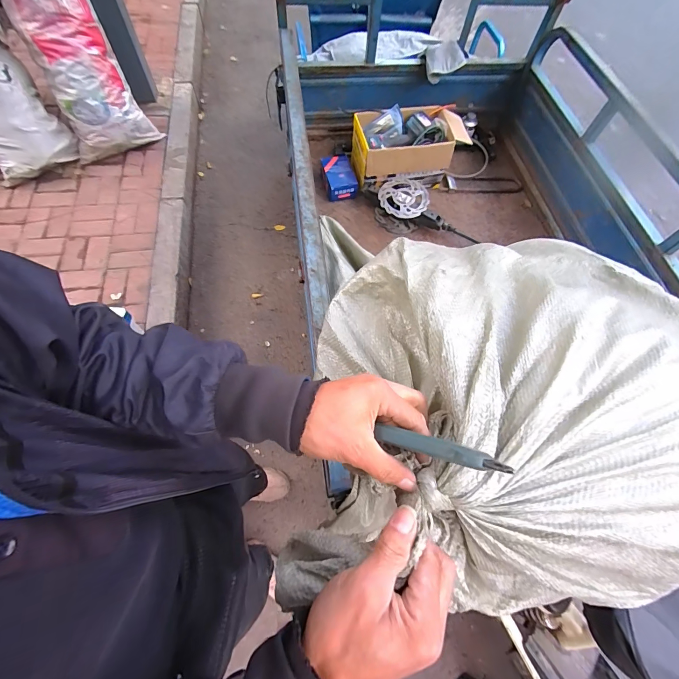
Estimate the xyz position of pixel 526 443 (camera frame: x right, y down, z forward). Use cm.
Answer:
(16.1, 8.9, 29.1)

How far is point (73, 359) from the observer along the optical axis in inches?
10.00

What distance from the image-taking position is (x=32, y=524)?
0.653ft

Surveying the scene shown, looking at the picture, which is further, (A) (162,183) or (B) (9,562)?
(A) (162,183)

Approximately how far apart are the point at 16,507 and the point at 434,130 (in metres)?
1.368

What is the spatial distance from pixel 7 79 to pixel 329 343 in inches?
75.09

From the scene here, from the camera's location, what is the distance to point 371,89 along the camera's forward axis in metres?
1.292

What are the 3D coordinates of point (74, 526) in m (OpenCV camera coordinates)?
(-0.179, 0.127, 0.229)

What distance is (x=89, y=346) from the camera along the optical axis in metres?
0.297

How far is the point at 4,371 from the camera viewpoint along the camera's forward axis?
220 millimetres

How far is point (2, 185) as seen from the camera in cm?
156.2

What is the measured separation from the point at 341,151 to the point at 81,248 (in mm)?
1216

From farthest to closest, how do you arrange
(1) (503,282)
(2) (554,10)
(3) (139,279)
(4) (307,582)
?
(3) (139,279) > (2) (554,10) > (1) (503,282) > (4) (307,582)

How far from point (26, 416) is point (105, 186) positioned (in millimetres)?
1916

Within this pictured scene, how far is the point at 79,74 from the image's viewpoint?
138.4 cm

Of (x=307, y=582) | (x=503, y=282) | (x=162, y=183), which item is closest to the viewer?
(x=307, y=582)

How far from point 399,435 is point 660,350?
11.19 inches

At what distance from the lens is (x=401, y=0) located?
160.5cm

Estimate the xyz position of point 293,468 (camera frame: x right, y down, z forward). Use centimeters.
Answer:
(-18.5, 51.1, 134.3)

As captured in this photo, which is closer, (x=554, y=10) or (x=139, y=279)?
(x=554, y=10)

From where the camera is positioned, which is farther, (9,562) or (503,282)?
(503,282)

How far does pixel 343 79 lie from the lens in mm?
1221

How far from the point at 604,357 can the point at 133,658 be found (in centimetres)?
49.7
